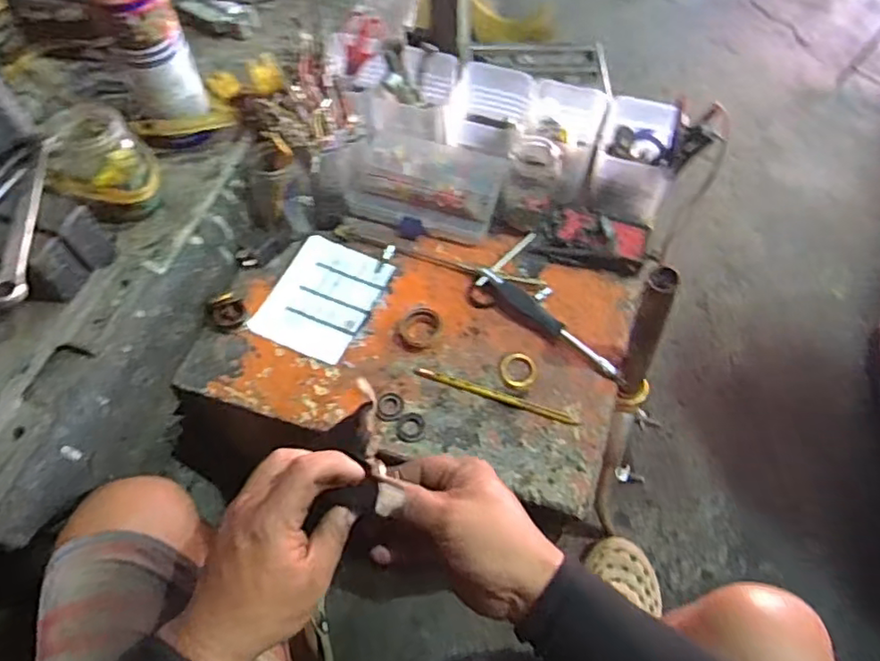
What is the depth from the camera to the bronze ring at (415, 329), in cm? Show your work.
Edges: (395, 328), (440, 328)
True size across the view ≈ 4.8 cm
Apparent size = 440 − 395 = 45 px
Focal length ≈ 610 px
Depth = focal length × true size / apparent size = 610 × 4.8 / 45 = 65.1 cm
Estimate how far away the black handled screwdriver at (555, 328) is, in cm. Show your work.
Edges: (477, 275), (619, 370)
True size across the view ≈ 18.3 cm
Apparent size = √((619 − 477)² + (370 − 275)²) = 171 px
Depth = focal length × true size / apparent size = 610 × 18.3 / 171 = 65.3 cm
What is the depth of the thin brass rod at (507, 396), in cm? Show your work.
Edges: (415, 368), (579, 423)
True size across the view ≈ 17.7 cm
Apparent size = √((579 − 415)² + (423 − 368)²) = 173 px
Depth = focal length × true size / apparent size = 610 × 17.7 / 173 = 62.4 cm
